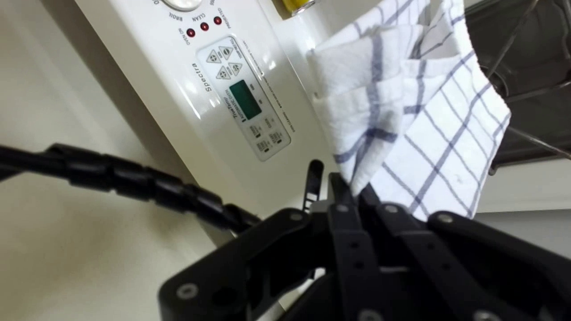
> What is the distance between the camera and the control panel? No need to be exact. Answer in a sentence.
The control panel is at a depth of 39 centimetres.
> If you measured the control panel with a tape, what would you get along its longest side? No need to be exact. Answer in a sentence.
Taking its longest dimension, the control panel measures about 15 centimetres.
